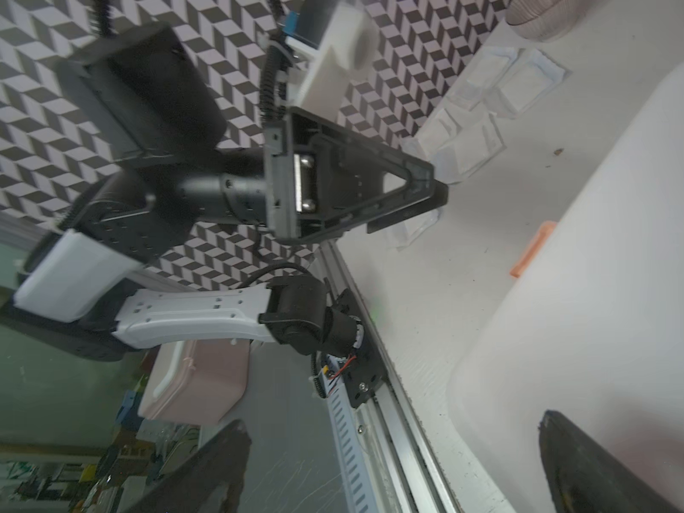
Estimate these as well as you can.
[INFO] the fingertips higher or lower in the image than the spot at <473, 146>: lower
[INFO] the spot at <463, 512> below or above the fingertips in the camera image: below
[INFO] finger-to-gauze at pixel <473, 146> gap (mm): 442
